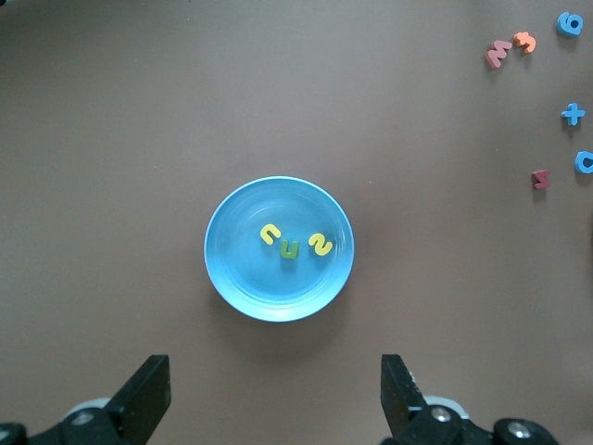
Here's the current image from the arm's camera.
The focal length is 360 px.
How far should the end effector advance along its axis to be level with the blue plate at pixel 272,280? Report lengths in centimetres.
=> Around 33.2 cm
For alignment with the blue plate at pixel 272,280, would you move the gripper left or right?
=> Left
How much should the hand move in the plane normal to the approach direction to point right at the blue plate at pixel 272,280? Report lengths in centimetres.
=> Left: 2.7 cm and down: 4.2 cm
